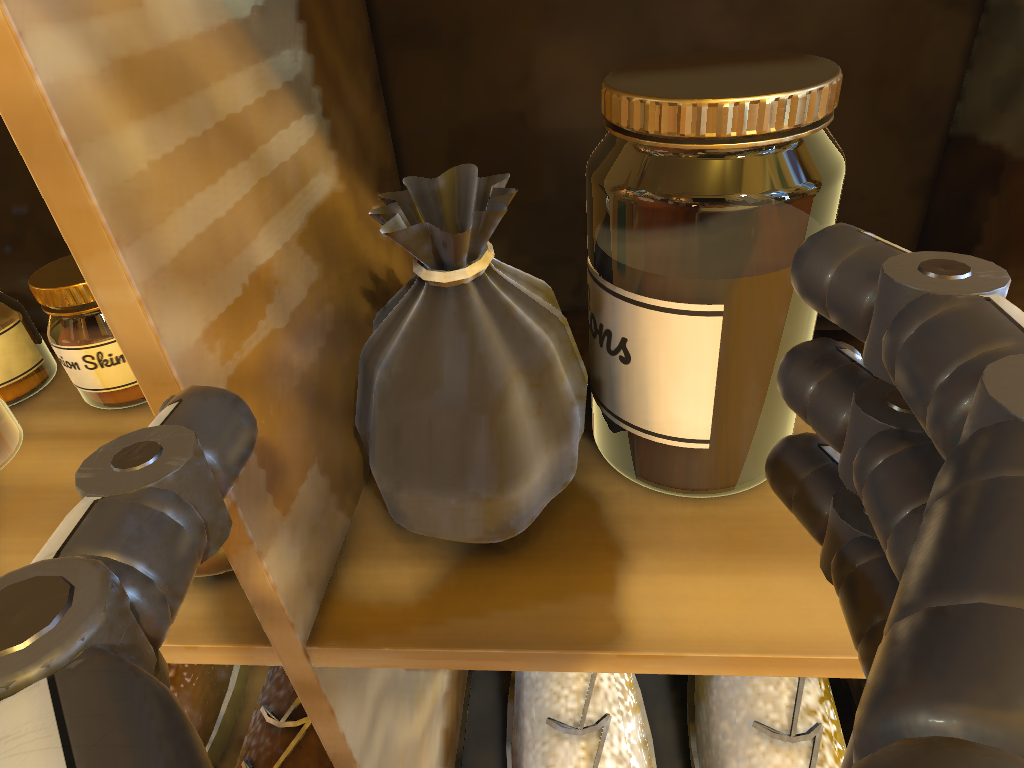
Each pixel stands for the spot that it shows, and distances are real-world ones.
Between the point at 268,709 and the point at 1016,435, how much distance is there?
48.4 centimetres

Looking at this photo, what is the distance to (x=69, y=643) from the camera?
7.9cm

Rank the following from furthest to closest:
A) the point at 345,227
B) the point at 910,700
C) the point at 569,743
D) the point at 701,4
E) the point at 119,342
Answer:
1. the point at 569,743
2. the point at 701,4
3. the point at 345,227
4. the point at 119,342
5. the point at 910,700

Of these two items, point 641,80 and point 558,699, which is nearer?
point 641,80

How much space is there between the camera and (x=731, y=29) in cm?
32.6

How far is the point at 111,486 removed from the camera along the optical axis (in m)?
0.106

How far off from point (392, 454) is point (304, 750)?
30.3 cm

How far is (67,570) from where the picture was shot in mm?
89

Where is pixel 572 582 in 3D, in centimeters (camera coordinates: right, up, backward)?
(2.3, -7.6, -25.3)

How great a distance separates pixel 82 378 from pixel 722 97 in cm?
35.1

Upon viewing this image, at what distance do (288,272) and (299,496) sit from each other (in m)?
0.080

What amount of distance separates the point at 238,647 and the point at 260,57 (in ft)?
0.681

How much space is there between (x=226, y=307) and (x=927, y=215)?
366 mm

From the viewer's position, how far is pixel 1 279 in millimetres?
444

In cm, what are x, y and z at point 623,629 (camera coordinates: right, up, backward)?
(3.9, -8.7, -23.5)

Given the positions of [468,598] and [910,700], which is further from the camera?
[468,598]

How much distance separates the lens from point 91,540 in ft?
0.309

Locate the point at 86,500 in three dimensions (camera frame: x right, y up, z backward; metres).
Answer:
(-0.067, -0.018, -0.104)

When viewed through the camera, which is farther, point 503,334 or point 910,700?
point 503,334

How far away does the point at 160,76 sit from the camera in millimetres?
168

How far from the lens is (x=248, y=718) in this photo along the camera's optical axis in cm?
52.6

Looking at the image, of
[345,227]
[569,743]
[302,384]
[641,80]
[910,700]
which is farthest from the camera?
[569,743]

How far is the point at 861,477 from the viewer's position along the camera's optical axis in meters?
0.105
